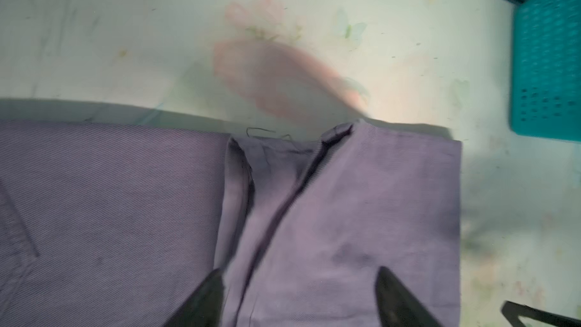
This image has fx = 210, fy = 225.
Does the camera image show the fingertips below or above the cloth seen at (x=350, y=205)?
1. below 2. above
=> 1
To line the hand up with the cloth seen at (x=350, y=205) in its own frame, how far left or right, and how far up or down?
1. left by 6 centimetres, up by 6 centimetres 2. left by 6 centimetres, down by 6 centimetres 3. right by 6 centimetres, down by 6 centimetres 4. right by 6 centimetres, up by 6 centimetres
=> 3
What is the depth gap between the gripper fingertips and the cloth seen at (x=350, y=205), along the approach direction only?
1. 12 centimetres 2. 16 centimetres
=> 1
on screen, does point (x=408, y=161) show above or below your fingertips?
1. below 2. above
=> 2
